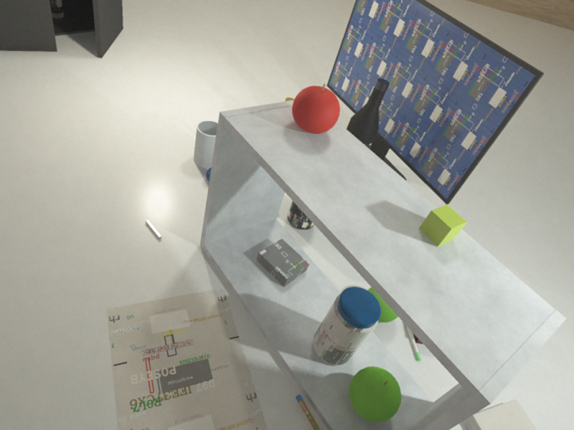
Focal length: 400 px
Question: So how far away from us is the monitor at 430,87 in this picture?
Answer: 38.0 inches

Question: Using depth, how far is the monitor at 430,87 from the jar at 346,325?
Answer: 25.3 inches

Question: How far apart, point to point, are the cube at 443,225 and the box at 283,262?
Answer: 14.8 inches

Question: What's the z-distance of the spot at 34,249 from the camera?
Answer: 29.2 inches

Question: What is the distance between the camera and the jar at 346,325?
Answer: 24.6 inches

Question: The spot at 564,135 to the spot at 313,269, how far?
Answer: 61.4 inches

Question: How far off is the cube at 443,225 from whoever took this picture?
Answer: 20.1 inches

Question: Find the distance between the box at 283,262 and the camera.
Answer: 32.0 inches

